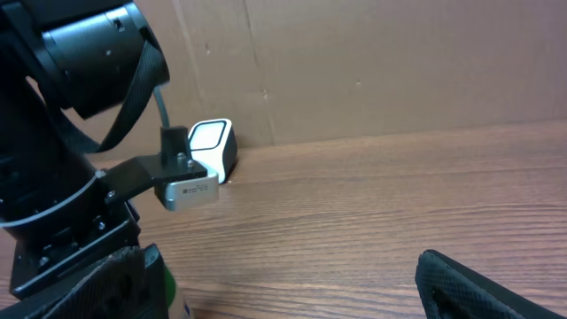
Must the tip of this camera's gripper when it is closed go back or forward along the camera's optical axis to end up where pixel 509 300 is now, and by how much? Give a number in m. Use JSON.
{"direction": "back", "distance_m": 0.034}

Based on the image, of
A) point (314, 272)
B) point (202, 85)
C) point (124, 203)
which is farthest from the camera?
point (202, 85)

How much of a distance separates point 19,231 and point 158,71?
0.399 feet

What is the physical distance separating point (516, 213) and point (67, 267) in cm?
44.0

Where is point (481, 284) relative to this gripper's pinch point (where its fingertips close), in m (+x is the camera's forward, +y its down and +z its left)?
(-0.027, -0.005, -0.048)

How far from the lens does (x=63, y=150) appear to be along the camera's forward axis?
17.4 centimetres

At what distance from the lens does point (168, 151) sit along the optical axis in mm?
233

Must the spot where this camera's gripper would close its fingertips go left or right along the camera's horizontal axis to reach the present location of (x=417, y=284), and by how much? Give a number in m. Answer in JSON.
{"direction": "right", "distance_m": 0.046}

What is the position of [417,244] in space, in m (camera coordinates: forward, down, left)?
(0.324, 0.097, -0.155)

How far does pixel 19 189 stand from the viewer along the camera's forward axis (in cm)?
15.7

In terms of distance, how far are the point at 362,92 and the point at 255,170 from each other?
0.263 m

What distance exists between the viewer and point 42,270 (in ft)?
0.517

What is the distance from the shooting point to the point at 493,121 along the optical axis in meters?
0.546

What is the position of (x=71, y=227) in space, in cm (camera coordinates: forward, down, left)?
(17.5, 4.2, 12.9)

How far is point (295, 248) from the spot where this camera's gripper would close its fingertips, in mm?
272

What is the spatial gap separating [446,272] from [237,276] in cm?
29.0

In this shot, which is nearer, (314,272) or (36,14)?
(36,14)

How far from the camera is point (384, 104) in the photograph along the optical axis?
1.880ft

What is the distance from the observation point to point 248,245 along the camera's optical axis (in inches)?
14.71

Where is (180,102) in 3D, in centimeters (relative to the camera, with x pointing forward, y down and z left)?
(66.3, -12.9, 23.3)

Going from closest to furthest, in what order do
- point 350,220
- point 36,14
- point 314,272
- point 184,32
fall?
1. point 36,14
2. point 314,272
3. point 350,220
4. point 184,32

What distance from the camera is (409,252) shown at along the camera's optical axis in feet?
1.037

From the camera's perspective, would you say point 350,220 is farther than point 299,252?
Yes

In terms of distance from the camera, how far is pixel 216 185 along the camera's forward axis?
0.748ft

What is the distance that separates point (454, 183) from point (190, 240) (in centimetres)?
38.5

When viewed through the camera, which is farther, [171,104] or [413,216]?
[171,104]

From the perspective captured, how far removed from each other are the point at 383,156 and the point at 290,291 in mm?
314
